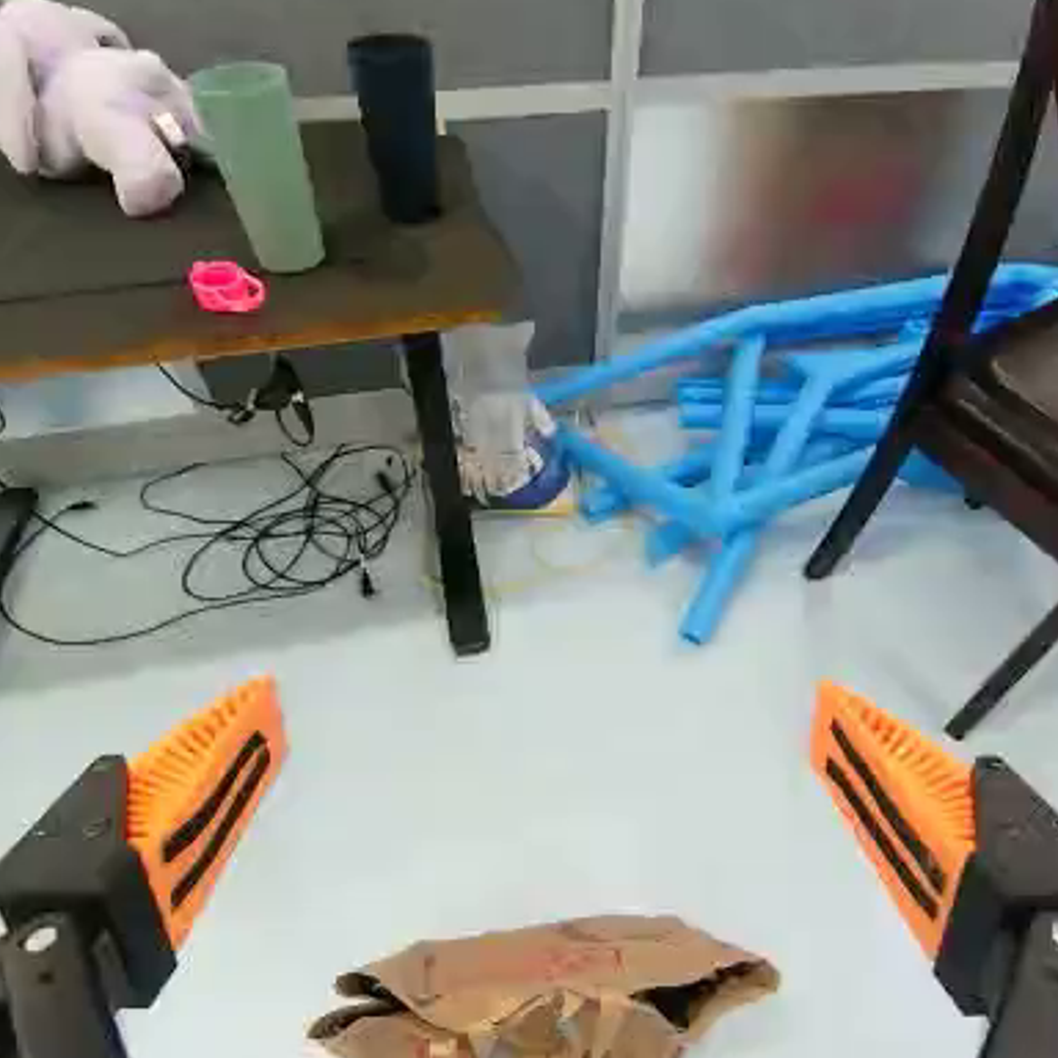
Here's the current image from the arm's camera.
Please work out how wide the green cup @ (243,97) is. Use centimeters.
7.9cm

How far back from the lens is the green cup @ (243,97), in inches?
22.2in

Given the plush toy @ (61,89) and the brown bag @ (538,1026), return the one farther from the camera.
the plush toy

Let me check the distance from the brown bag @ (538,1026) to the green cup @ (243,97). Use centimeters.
84.7cm

